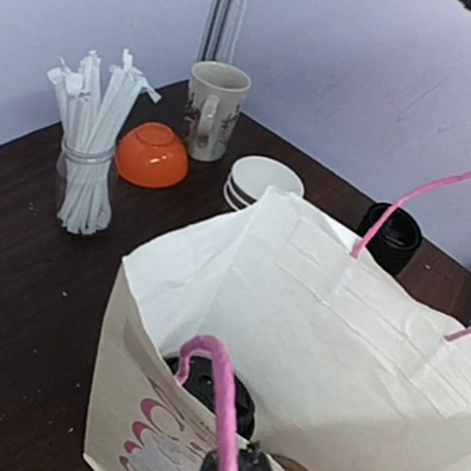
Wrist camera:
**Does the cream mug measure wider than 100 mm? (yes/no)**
No

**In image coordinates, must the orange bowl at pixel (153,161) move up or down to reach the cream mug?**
up

